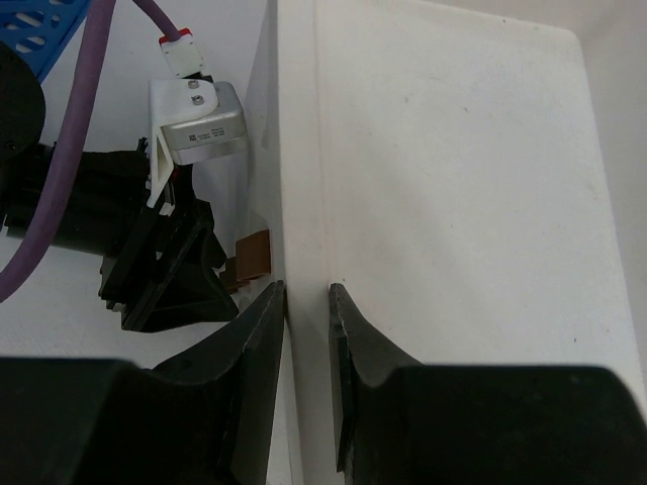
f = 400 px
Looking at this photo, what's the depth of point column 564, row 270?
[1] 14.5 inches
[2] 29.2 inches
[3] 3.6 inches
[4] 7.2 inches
[4]

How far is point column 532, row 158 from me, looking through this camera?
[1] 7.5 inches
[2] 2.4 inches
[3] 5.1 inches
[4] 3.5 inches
[1]

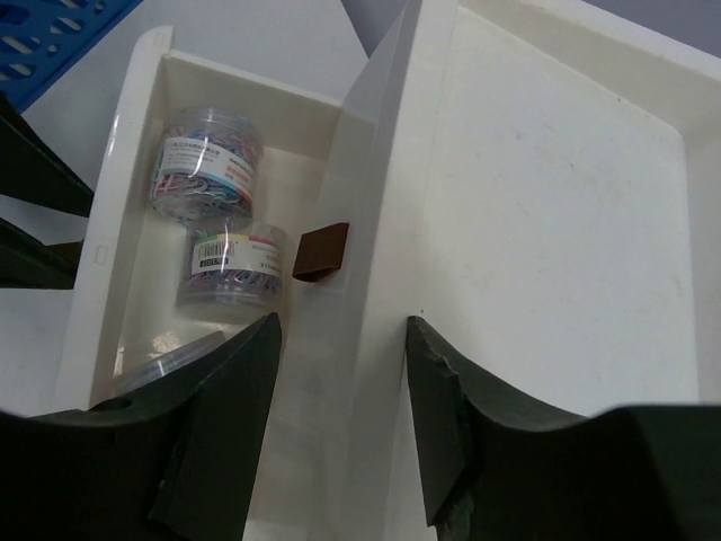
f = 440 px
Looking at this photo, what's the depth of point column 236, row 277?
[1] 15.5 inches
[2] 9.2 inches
[2]

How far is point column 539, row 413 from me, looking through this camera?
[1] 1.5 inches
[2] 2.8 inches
[2]

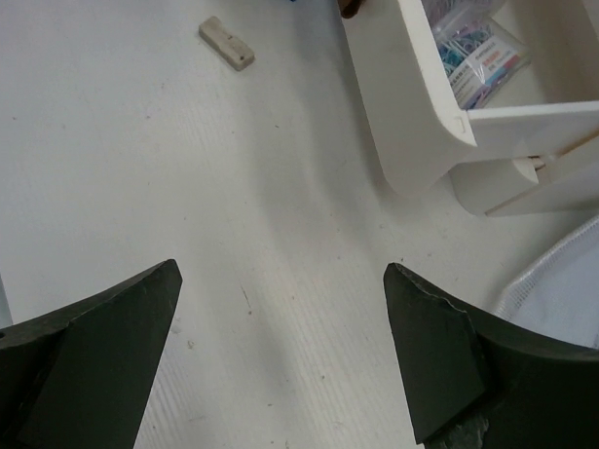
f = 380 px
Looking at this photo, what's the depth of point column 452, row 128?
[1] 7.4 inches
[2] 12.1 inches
[1]

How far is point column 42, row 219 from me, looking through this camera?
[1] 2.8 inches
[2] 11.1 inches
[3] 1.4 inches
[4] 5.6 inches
[2]

